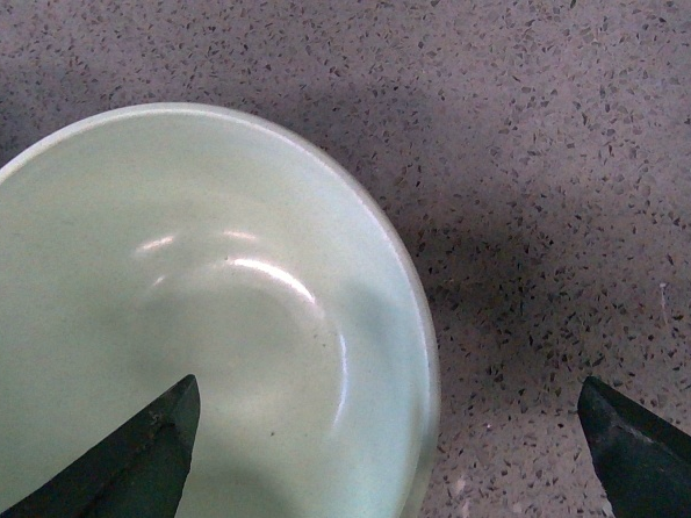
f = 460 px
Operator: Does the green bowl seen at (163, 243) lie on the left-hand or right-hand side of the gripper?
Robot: left
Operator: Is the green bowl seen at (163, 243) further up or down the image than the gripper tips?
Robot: up
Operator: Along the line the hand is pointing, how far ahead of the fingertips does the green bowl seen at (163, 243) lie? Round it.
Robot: 6 centimeters
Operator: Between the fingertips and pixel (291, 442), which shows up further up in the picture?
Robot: the fingertips
